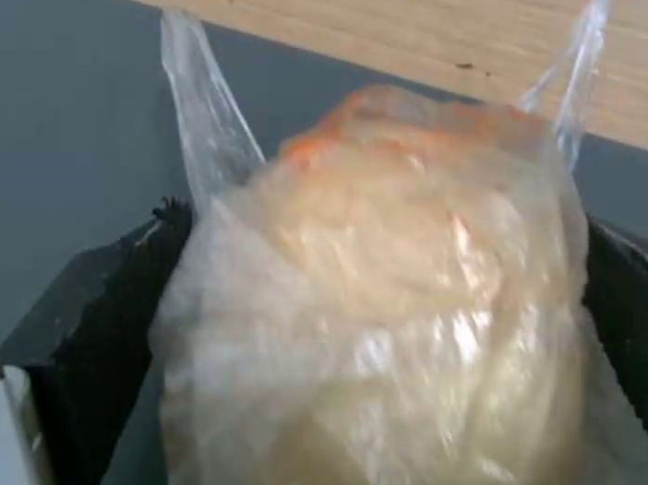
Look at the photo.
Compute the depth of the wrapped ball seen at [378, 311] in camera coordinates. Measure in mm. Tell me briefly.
About 84 mm from the camera.

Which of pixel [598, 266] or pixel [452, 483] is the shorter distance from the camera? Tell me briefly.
Pretty sure it's pixel [452, 483].

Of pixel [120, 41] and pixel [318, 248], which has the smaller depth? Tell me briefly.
pixel [318, 248]

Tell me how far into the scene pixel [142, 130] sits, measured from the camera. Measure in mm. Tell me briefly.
Looks like 151 mm.

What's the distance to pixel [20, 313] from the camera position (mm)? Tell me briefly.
Close to 114 mm.

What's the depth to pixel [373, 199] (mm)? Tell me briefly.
It's about 91 mm away.

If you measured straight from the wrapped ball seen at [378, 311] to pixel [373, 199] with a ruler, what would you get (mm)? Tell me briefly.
It's about 17 mm.

